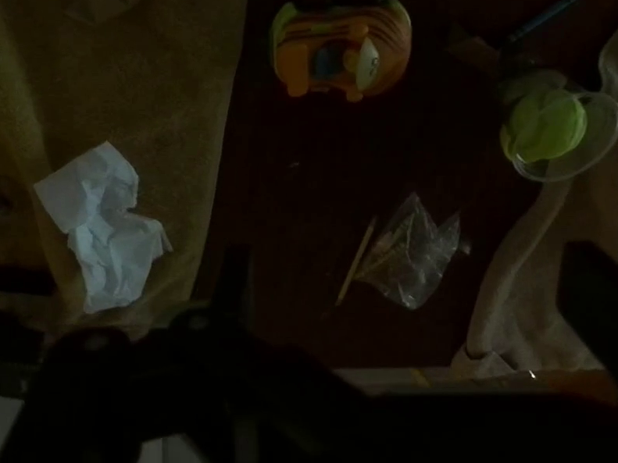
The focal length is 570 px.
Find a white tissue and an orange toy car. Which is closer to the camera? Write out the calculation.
White tissue: pixel (88, 192), depth ≈ 53.3 cm
Orange toy car: pixel (338, 44), depth ≈ 46.8 cm
Depths: 46.8 < 53.3
Answer: orange toy car
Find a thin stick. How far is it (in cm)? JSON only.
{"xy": [369, 229], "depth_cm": 69.8}
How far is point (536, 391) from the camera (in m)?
0.10
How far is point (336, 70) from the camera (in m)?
0.48
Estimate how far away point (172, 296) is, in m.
0.71
